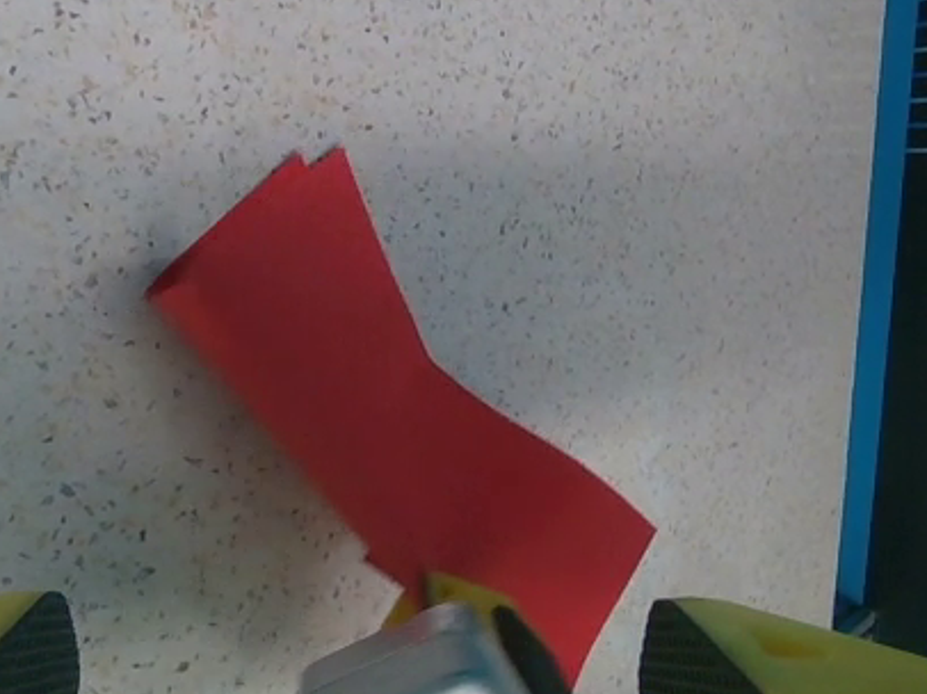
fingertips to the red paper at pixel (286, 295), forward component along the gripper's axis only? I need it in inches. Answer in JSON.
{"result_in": 7.5}
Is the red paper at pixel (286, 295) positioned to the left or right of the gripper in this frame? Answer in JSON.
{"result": "left"}
